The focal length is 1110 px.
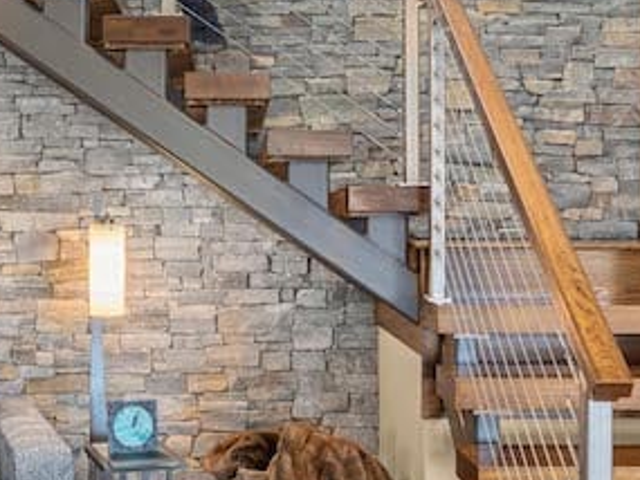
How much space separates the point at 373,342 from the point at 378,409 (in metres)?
0.27

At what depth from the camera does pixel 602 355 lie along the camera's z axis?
199 cm

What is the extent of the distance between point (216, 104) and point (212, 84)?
73 millimetres

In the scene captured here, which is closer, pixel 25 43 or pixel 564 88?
pixel 25 43

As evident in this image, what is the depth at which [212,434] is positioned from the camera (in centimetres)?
453

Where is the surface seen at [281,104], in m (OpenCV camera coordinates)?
(-0.16, -0.56, 4.58)

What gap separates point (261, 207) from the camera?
3532mm

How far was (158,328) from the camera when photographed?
450cm

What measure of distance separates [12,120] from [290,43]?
1.17m

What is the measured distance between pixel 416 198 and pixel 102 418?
4.42ft

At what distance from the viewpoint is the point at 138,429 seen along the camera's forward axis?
368cm

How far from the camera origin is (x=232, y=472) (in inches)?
156

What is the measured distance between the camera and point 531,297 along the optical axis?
3.03 m

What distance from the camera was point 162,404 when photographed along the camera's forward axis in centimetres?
451

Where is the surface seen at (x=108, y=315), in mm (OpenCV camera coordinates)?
(-745, 266, 3875)

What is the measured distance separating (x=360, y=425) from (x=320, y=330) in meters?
0.42

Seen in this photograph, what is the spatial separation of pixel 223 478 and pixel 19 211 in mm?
1370

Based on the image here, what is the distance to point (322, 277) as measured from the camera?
179 inches

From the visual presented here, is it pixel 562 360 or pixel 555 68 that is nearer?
pixel 562 360

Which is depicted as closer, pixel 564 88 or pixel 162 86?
pixel 162 86

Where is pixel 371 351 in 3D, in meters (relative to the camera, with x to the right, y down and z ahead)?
(0.20, 0.45, 4.60)
